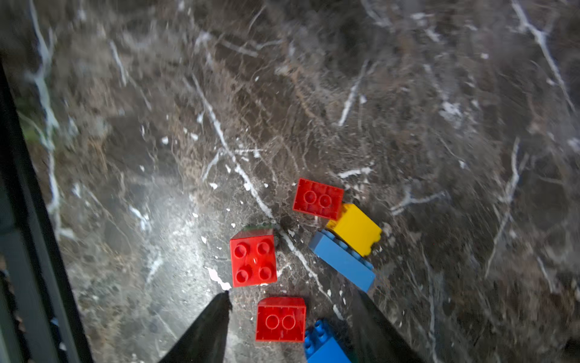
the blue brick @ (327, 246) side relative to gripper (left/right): Right.
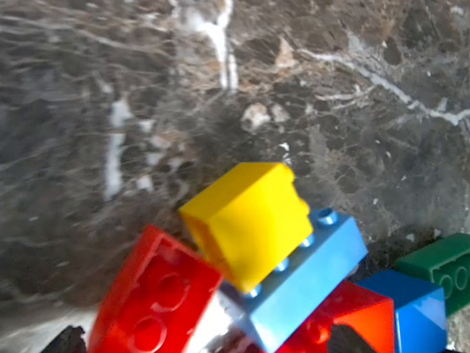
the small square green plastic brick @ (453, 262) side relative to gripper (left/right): Right.
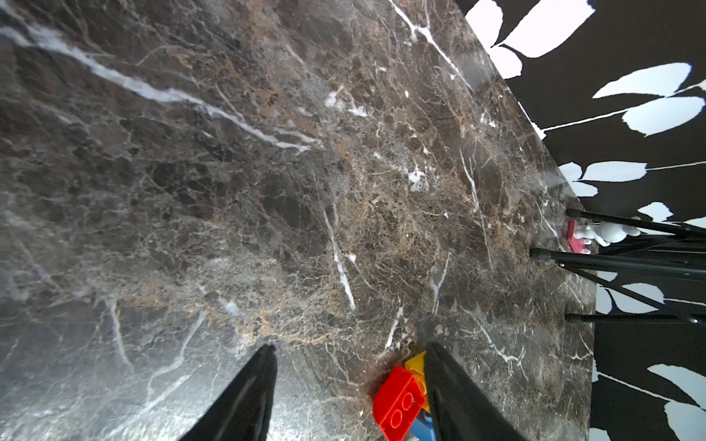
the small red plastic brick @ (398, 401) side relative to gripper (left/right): Right.
